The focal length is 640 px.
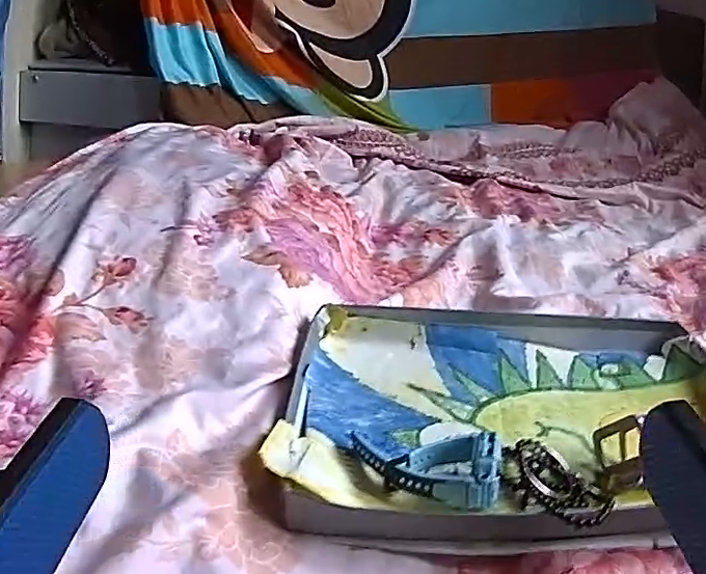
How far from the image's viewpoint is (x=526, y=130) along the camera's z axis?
5.042 ft

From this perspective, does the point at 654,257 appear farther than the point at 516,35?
No

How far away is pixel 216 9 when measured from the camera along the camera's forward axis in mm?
1383

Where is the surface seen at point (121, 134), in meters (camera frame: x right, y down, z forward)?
(-0.380, -0.243, 0.977)

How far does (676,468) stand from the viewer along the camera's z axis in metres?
0.09

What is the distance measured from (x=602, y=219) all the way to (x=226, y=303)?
796 mm

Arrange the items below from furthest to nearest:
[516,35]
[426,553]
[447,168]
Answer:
[516,35]
[447,168]
[426,553]

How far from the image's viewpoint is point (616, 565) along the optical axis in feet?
1.11

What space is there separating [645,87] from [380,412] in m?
1.44

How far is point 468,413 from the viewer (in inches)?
19.36

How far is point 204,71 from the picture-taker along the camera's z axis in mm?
1329

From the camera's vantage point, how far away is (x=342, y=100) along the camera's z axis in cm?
157.6

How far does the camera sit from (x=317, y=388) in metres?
0.50

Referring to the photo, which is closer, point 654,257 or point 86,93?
point 654,257

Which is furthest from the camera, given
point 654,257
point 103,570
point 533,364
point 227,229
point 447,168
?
point 447,168

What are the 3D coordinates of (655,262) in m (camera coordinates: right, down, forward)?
(0.454, -0.030, 0.885)

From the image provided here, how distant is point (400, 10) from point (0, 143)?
1088mm

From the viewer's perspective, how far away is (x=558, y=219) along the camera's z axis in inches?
42.44

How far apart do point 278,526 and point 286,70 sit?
1.34 meters

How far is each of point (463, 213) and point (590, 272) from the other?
0.769ft

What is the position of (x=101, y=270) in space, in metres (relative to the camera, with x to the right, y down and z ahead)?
(-0.229, -0.012, 0.551)

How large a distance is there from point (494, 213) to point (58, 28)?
115.5 centimetres

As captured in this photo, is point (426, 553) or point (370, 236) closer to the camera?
point (426, 553)
